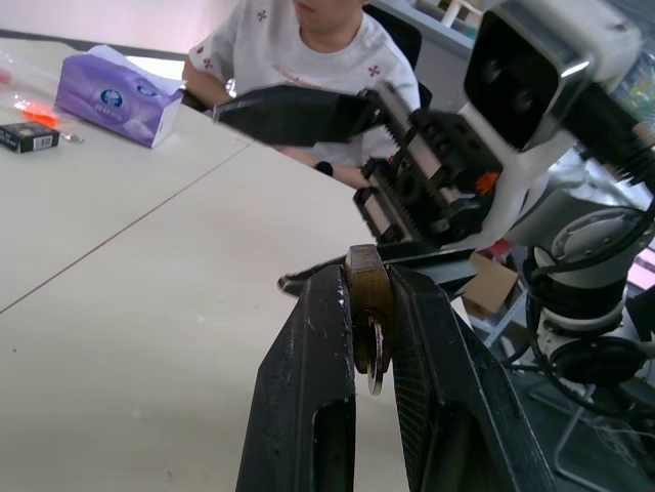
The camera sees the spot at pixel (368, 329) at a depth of nine centimetres.
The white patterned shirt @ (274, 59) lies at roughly eighty-four centimetres from the camera.
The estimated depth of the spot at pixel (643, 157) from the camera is eleven centimetres.
